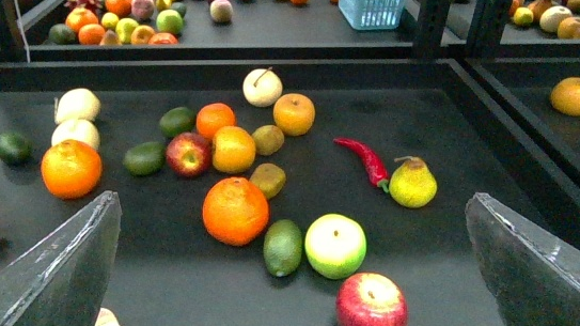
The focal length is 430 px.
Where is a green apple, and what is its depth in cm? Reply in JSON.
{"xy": [335, 246], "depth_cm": 56.0}
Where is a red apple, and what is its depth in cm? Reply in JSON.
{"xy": [372, 312], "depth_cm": 47.1}
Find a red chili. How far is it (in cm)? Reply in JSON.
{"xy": [376, 169], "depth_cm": 75.0}
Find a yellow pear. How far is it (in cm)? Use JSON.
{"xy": [412, 184], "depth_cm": 67.7}
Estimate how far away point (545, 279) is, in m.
0.076
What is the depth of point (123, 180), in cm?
75.9
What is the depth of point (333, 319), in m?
0.528
